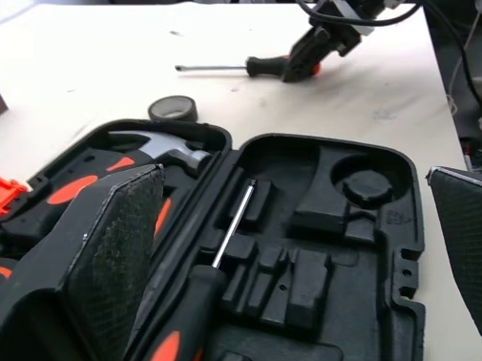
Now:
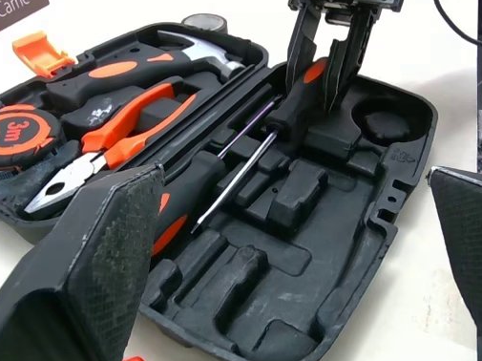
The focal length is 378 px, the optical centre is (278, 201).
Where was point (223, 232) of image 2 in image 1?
[242, 350]
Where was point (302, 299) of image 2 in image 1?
out of view
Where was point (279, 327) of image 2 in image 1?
out of view
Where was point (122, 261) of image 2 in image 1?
on the gripper
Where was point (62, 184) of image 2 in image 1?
hidden
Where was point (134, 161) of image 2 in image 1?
hidden
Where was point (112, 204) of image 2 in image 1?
on the gripper
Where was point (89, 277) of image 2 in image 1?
on the gripper
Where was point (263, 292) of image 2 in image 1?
out of view
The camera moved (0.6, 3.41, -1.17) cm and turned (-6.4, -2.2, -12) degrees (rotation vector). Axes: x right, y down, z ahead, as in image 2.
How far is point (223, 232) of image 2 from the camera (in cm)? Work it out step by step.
Same point in image 1: (242, 350)
Lens distortion: small
Without the rotation = (242, 350) rotated by (6.4, 2.2, 12) degrees = (233, 294)
Disparity in y = 294 − 232 = 62 px
Pixels from centre = 294 − 201 = 93 px
Depth = (focal length × move down − pixels from centre × move ahead) / disparity = (378 × 3.41 − 93 × (-1.17)) / 62 = (1288.98 − (-108.81)) / 62 = 1397.79 / 62 = 22.5 cm
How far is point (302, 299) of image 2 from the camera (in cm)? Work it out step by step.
Same point in image 1: out of view, so can't triangulate
Depth by eye ≈ 20.1 cm
